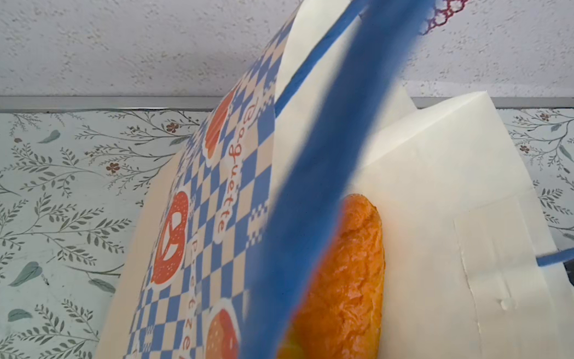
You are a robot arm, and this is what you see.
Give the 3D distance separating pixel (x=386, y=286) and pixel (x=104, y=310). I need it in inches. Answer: ~11.1 inches
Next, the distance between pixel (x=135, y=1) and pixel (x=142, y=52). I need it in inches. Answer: ~2.7 inches
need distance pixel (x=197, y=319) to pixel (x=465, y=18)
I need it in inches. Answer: ~21.5 inches
